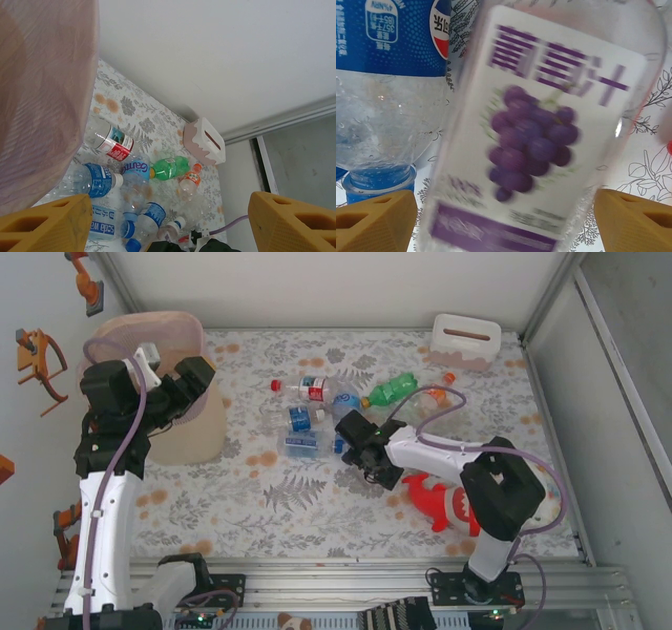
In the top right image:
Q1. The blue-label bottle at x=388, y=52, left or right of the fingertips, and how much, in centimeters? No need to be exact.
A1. 4 centimeters left

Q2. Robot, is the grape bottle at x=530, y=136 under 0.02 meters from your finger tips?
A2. no

